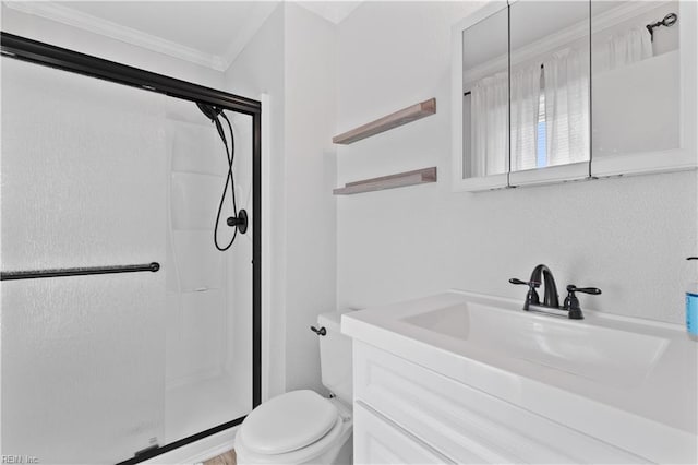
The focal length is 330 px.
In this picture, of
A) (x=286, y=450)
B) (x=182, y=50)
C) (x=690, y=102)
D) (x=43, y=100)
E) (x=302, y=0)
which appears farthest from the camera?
(x=182, y=50)

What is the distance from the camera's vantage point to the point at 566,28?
3.05 feet

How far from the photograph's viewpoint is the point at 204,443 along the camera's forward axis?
1570 millimetres

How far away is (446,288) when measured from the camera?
128 centimetres

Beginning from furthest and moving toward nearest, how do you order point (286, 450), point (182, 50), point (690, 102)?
point (182, 50), point (286, 450), point (690, 102)

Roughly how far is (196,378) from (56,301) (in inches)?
33.0

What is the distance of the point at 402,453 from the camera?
76 centimetres

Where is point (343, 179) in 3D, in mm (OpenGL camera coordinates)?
(-33, 291, -1823)

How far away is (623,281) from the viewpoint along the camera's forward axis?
0.86m

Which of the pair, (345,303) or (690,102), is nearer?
(690,102)

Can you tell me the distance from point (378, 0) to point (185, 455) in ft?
7.58

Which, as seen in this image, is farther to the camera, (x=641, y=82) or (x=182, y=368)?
(x=182, y=368)

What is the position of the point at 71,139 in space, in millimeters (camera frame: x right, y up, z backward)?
(-1191, 400, -1422)

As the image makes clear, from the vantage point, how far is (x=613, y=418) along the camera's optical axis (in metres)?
0.45

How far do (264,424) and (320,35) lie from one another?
1.87 meters

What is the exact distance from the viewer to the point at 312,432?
1.15 metres

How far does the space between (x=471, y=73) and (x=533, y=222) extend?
549 mm

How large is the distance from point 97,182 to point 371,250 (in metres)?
1.28

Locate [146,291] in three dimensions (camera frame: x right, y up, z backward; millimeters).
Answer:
(-980, -288, -1605)

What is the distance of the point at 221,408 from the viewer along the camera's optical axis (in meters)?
1.79

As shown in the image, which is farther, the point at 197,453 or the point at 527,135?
the point at 197,453

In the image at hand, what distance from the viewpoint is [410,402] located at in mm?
744

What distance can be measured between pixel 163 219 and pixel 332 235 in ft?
2.85
